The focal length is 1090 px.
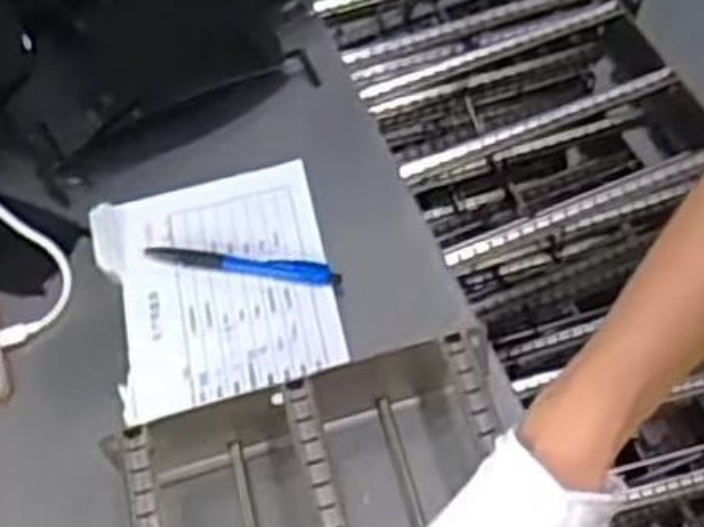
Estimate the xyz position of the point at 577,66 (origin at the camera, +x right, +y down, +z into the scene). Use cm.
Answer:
(20.8, -18.2, 98.6)

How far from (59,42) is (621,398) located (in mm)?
546

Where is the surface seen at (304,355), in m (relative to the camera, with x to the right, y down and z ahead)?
(-0.028, 0.054, 0.650)

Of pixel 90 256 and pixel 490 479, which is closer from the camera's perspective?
pixel 490 479

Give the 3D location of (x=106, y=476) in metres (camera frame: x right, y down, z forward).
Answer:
(-0.138, 0.120, 0.627)

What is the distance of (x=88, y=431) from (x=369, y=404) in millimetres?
163

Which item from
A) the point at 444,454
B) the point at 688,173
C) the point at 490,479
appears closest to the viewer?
the point at 490,479

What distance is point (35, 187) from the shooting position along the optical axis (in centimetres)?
73.4

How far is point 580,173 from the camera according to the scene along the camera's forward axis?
0.956 meters

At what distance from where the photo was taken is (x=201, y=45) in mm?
820

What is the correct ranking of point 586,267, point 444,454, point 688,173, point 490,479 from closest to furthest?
point 490,479 < point 444,454 < point 688,173 < point 586,267

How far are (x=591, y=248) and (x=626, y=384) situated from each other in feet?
1.533

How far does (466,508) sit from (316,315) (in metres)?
0.259

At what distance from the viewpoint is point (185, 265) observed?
0.691 metres

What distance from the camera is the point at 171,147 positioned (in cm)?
75.8

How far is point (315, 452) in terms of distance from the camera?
0.556 metres

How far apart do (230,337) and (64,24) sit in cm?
28.7

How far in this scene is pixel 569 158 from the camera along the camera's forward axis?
3.123ft

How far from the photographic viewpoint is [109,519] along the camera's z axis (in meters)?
0.621

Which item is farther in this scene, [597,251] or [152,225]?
[597,251]

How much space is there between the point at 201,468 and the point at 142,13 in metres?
0.351

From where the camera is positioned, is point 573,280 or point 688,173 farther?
point 573,280

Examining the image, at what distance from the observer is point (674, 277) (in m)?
0.419
